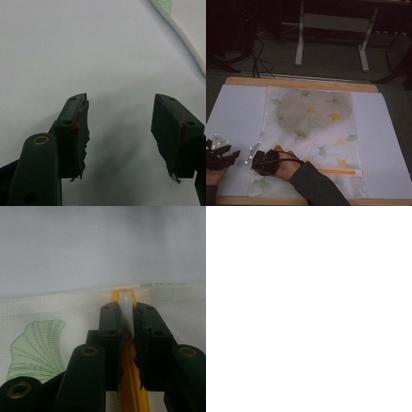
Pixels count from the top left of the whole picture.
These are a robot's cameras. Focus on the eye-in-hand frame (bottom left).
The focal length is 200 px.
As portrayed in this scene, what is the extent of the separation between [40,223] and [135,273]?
0.069m

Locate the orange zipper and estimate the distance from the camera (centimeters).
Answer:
(133,384), 9.0 centimeters

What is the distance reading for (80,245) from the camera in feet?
0.410

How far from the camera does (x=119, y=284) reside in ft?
0.343

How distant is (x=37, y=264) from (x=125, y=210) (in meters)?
0.066

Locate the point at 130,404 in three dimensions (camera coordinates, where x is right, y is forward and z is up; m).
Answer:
(0.012, 0.090, -0.043)

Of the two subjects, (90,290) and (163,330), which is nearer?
(163,330)

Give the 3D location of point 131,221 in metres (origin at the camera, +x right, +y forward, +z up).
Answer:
(0.018, 0.129, 0.056)

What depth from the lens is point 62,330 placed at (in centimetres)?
10.5

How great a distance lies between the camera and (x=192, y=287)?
102 mm

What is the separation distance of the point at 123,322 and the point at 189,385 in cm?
4.7

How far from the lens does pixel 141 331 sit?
8.0 centimetres

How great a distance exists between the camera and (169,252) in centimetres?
12.5

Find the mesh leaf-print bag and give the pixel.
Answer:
(25, 339)

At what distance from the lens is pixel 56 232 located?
0.415 ft

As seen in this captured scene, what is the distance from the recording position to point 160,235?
127mm

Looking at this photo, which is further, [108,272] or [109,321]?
[108,272]

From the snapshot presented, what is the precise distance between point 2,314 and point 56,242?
0.174 ft

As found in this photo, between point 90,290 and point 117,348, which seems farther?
point 90,290
